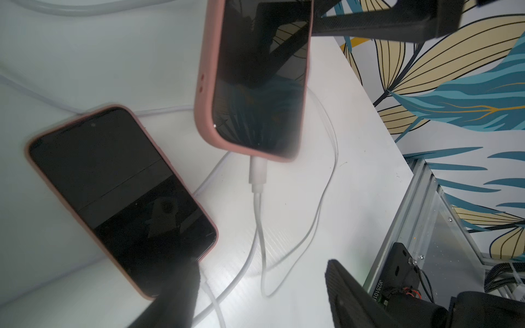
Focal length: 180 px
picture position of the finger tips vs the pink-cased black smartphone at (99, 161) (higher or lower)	lower
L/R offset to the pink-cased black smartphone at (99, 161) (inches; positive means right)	-5.2
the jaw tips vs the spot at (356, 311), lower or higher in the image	higher
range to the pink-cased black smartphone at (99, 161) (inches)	5.8
